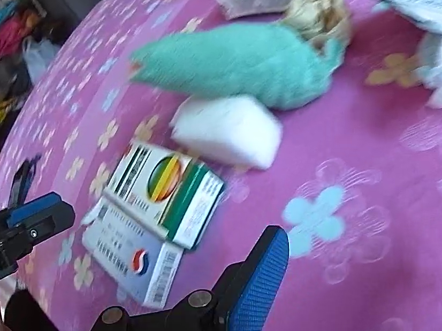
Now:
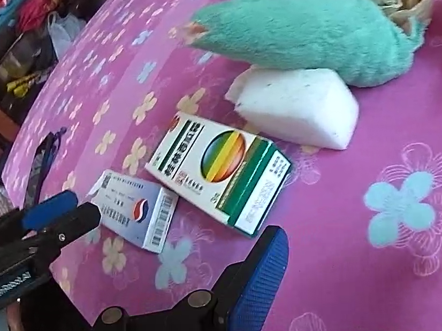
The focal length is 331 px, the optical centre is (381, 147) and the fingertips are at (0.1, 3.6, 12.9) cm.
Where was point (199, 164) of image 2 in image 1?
[146, 186]
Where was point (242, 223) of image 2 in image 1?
[180, 238]
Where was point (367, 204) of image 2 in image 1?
[286, 218]
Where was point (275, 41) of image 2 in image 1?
[198, 74]
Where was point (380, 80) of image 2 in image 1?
[300, 102]
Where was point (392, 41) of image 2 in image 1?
[306, 65]
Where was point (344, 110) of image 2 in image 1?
[263, 133]
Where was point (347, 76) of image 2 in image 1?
[266, 101]
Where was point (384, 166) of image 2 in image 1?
[302, 182]
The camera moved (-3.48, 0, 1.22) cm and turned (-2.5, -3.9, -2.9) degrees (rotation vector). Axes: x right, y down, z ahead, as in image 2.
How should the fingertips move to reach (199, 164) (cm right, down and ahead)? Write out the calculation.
In image 1: (146, 186)
Lens distortion: too large to triangulate
Depth: about 17.3 cm
Right of the camera: about -10.7 cm
Down from the camera: about 1.0 cm
Offset = (right, down, depth) - fingertips = (-10.7, 1.0, 17.3) - (0.1, 3.6, 12.9) = (-10.8, -2.6, 4.4) cm
Would closing now pinch that exact spot? no
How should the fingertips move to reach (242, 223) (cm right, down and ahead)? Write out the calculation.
In image 1: (180, 238)
Lens distortion: too large to triangulate
Depth: about 15.6 cm
Right of the camera: about -7.1 cm
Down from the camera: about 3.9 cm
Offset = (right, down, depth) - fingertips = (-7.1, 3.9, 15.6) - (0.1, 3.6, 12.9) = (-7.2, 0.3, 2.7) cm
Would closing now pinch that exact spot? no
